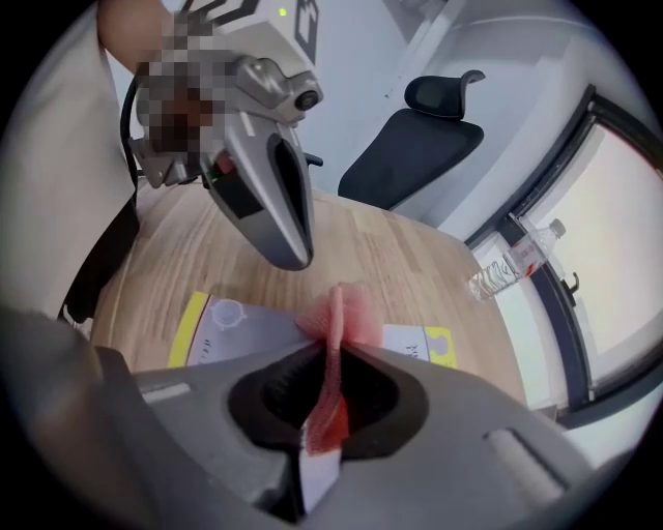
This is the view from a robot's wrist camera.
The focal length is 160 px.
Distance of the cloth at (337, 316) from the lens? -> 111 mm
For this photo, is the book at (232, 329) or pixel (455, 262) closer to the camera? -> the book at (232, 329)
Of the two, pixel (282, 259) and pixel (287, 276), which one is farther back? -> pixel (287, 276)
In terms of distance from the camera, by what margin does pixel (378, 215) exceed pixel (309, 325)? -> 176 mm
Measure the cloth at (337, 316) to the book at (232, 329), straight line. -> 76 mm
